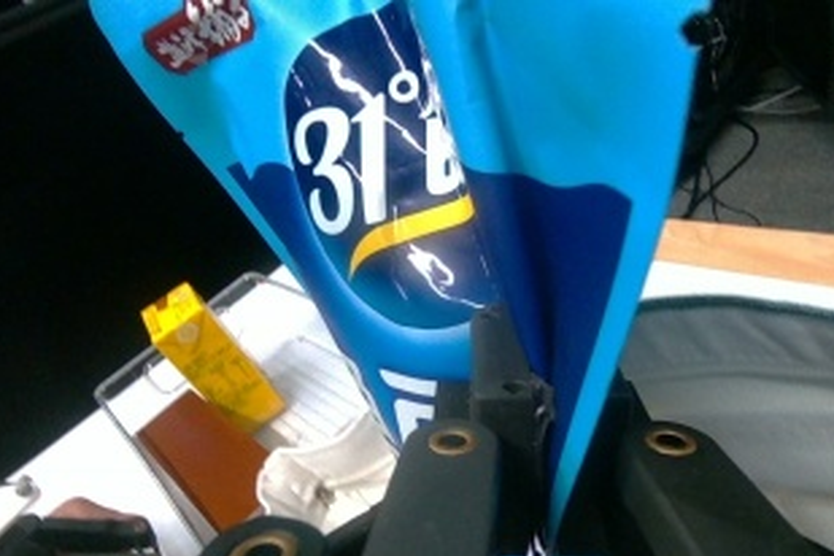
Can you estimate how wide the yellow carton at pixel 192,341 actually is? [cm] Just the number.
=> 4.3
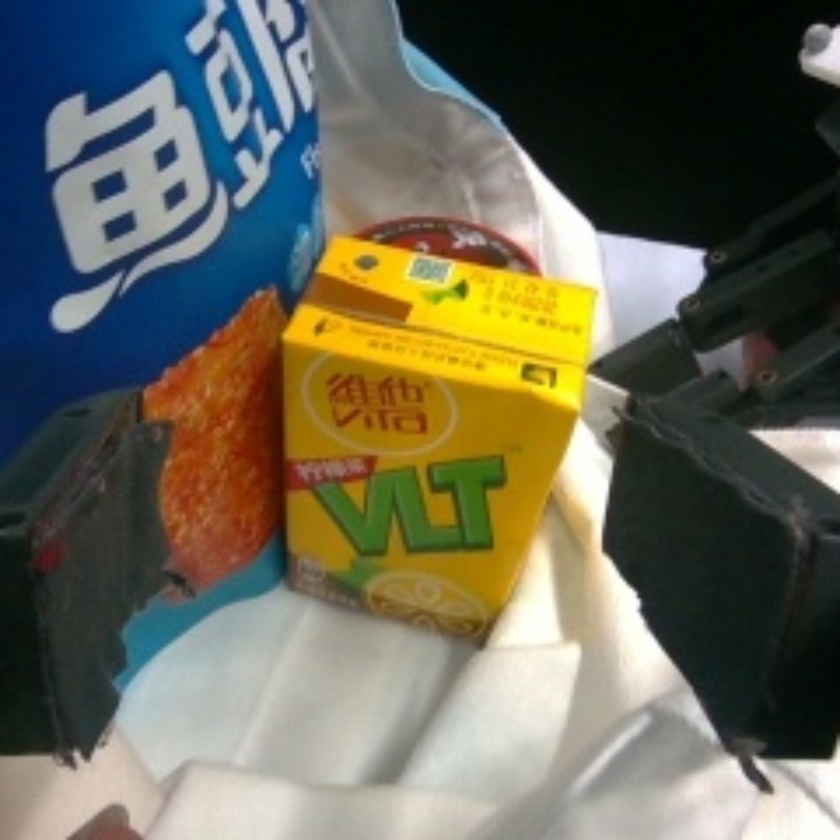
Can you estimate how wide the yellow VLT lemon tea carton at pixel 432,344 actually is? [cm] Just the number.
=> 6.0
